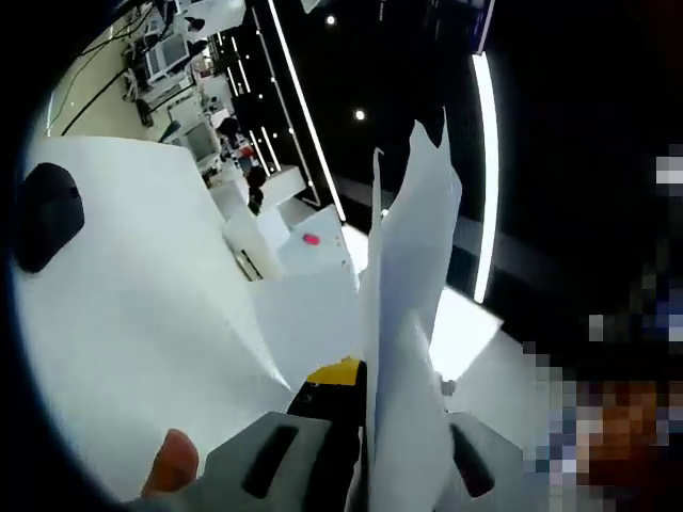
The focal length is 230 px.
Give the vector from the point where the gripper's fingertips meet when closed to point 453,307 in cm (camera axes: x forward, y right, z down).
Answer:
(297.0, 137.1, 69.6)

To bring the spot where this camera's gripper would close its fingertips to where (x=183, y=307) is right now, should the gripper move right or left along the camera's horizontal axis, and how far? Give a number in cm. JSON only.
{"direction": "left", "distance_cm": 22.8}

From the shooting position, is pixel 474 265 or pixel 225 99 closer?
pixel 474 265

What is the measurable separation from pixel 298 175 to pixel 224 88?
3.977 metres

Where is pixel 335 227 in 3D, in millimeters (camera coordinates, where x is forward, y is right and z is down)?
(1497, -167, -197)

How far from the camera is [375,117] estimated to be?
2749mm

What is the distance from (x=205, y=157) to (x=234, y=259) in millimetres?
1719

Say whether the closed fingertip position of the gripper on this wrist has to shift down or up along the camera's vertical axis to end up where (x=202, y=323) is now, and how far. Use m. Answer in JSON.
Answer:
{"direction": "down", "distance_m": 0.043}

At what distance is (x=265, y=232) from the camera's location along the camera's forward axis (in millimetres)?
1117

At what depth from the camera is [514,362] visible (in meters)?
2.163

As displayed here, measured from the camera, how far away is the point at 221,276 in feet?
1.559

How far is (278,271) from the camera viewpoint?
973 mm

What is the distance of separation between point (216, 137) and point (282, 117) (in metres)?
3.759

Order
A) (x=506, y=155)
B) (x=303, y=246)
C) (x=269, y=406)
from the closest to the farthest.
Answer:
(x=269, y=406) → (x=303, y=246) → (x=506, y=155)

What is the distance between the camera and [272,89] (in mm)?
4126

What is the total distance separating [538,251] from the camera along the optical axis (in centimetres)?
191.1

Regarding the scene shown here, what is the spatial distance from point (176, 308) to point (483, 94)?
1956 millimetres

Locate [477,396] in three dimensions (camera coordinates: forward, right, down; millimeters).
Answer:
(2019, 1372, 1631)

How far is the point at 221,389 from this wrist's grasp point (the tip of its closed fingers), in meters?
0.200

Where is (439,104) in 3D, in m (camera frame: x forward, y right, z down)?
(1.941, 0.856, -1.672)

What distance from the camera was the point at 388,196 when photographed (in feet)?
11.794

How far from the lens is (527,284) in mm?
2213

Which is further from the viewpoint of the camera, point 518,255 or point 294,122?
point 294,122

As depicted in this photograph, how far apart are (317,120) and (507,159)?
338.8 centimetres

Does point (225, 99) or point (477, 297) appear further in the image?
point (225, 99)

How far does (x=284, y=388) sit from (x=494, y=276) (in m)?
2.931

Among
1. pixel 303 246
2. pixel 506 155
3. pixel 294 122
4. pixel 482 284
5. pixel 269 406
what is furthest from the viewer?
pixel 294 122
